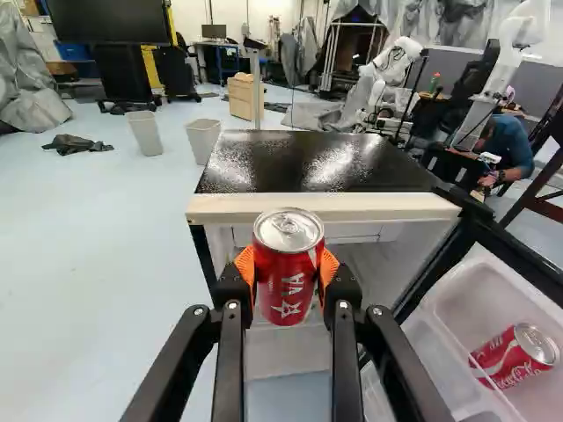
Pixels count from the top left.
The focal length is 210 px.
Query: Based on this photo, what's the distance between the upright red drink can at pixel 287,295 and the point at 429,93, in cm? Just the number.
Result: 318.2
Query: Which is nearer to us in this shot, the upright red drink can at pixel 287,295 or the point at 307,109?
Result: upright red drink can at pixel 287,295
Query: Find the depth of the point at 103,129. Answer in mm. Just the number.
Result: 2731
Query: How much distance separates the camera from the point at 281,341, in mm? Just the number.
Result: 795
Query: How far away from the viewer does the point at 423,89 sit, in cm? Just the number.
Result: 292.7
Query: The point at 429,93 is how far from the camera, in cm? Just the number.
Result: 243.4
